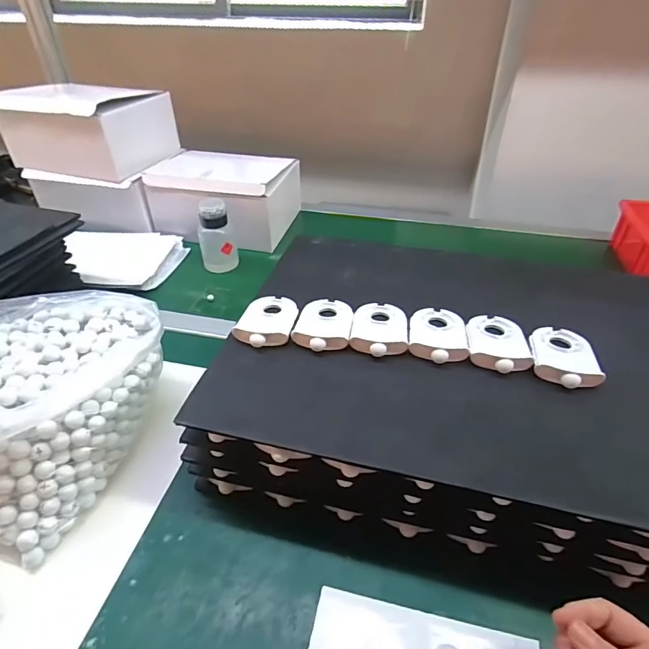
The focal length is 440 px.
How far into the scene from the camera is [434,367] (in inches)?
16.87

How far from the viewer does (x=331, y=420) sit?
385 millimetres

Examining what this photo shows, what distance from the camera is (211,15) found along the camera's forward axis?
4.968 ft

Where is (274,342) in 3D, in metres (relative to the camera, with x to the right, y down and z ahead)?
(-0.052, 0.018, 0.450)

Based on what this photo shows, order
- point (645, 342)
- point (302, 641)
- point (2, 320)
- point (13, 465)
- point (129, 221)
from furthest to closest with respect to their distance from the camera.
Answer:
1. point (129, 221)
2. point (2, 320)
3. point (645, 342)
4. point (13, 465)
5. point (302, 641)

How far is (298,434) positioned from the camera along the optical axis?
0.374m

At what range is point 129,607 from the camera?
0.363 meters

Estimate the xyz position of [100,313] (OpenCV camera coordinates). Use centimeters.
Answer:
(-25.5, -1.2, 49.6)

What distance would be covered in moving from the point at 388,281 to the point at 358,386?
0.182 meters

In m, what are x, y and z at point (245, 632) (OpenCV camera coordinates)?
(-0.064, 0.248, 0.351)

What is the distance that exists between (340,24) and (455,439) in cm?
155.1

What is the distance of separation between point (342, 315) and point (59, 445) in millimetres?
301

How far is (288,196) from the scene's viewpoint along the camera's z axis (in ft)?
2.821

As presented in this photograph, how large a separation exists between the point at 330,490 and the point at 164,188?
0.626 metres

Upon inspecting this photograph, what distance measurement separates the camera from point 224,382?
0.418 m

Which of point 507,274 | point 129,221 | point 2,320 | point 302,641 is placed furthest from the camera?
point 129,221

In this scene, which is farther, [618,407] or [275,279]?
[275,279]

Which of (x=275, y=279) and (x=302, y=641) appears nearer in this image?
(x=302, y=641)

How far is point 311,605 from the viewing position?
0.365 meters

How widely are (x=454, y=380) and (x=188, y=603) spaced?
0.303m

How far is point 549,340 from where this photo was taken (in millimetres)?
453

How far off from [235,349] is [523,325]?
30.6 cm
